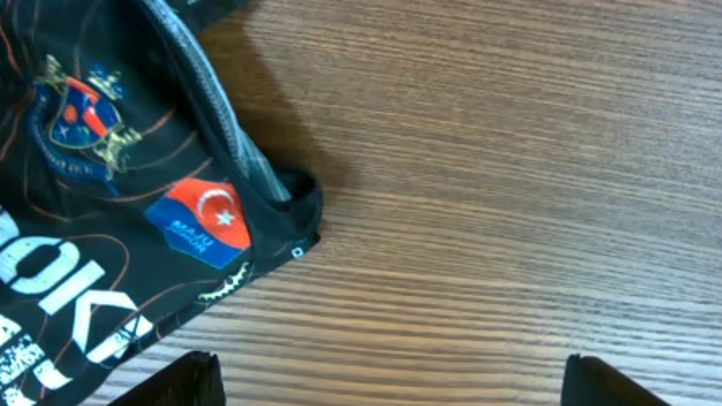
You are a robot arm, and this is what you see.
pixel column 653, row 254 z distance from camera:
22.0 cm
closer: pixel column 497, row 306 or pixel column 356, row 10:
Pixel column 356, row 10
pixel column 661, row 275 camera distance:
22.3 cm
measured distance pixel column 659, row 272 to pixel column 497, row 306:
7.2 cm
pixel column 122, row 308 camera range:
21.6 cm
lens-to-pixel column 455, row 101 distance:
20.4 cm
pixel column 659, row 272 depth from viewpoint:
22.2 cm
